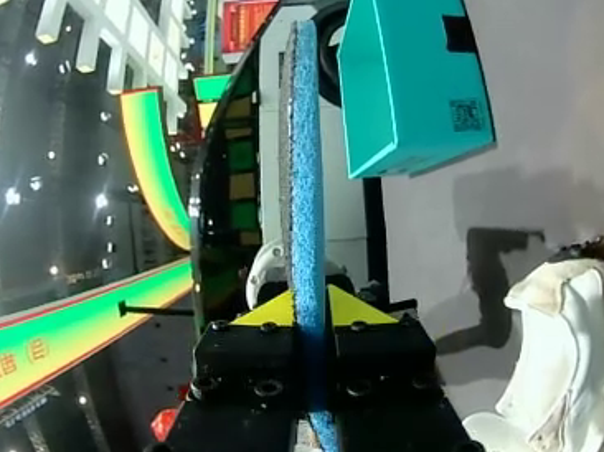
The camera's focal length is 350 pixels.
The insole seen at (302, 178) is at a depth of 0.1 m.
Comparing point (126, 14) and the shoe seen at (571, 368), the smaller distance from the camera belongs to the shoe seen at (571, 368).
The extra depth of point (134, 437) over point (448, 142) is 5.7 m.
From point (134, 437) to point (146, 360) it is 2.1 m.
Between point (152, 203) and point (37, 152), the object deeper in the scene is point (152, 203).
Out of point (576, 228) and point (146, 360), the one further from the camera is point (146, 360).
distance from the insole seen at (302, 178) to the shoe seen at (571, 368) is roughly 0.2 m
